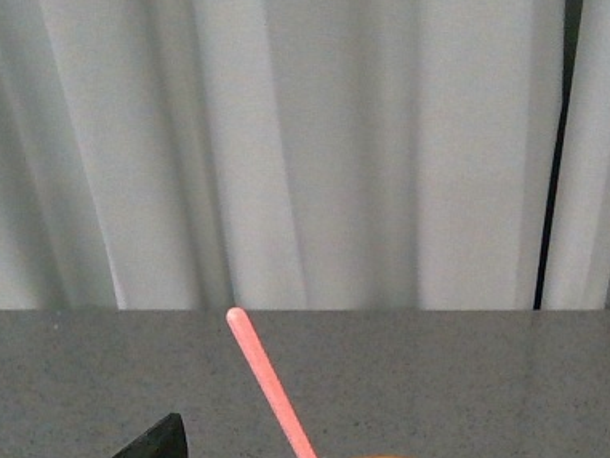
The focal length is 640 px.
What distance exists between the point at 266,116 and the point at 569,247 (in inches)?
12.53

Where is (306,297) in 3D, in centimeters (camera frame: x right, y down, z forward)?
(0.3, 7.2, 67.0)

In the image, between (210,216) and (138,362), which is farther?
(210,216)

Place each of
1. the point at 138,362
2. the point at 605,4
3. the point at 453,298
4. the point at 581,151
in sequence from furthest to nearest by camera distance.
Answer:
the point at 453,298 → the point at 138,362 → the point at 581,151 → the point at 605,4

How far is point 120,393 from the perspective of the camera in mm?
568

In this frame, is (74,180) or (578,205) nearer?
(578,205)

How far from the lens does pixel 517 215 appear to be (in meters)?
0.596

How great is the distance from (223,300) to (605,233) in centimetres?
41.4

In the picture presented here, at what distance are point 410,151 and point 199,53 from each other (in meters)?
0.209

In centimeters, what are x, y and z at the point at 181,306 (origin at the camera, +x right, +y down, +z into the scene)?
(-13.1, 8.5, 70.3)

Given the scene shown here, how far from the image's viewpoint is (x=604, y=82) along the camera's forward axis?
1.741ft

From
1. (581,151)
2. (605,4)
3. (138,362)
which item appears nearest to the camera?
(605,4)

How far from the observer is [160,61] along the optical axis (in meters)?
0.605

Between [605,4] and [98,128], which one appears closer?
[605,4]

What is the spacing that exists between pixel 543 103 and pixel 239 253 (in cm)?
32.9

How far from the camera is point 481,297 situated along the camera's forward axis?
25.42 inches

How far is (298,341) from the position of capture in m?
0.620

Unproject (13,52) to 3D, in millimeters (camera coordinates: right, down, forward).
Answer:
(-267, -162, 642)

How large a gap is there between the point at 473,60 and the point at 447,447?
0.321 metres

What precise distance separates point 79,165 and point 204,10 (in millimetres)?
192

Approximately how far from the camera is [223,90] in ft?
1.917

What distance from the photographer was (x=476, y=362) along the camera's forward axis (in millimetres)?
564

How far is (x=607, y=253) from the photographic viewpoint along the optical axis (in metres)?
0.613
